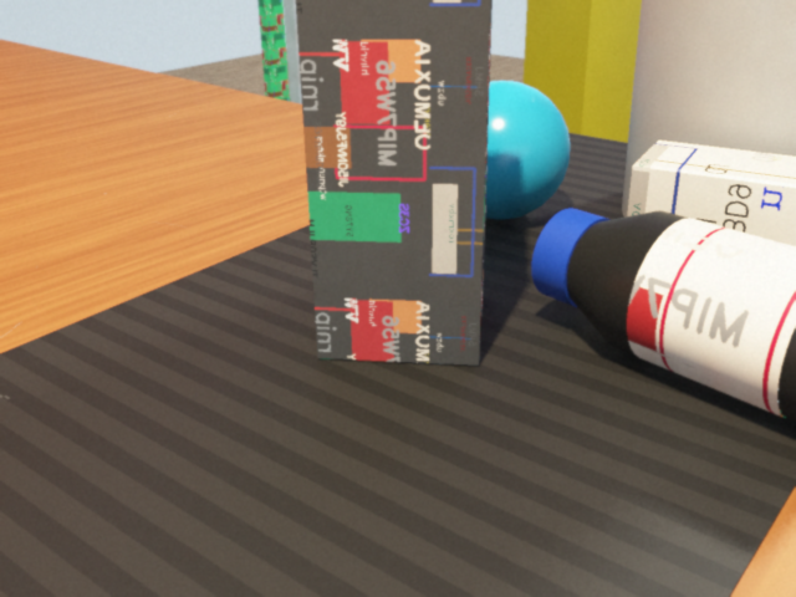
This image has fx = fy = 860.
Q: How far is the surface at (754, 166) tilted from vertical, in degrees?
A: 90
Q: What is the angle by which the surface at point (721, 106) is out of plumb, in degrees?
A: 0
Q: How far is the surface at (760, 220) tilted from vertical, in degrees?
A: 0
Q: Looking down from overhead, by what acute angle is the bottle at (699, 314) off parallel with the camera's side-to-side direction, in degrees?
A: 47
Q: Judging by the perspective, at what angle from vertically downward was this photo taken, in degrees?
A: 64
